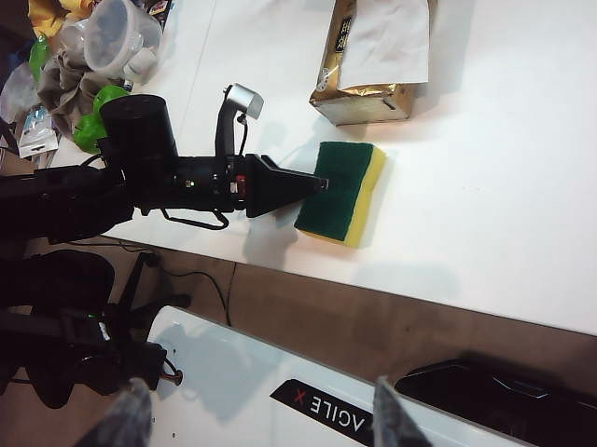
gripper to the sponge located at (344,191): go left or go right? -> Right.
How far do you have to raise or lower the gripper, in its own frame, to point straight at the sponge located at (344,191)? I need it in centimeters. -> Down by 11.5 centimeters.
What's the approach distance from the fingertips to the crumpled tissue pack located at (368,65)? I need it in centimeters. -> Approx. 36.7 centimeters.
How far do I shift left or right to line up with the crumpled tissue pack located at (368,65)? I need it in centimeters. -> Right by 6.4 centimeters.
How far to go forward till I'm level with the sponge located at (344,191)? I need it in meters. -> Approx. 0.320 meters.
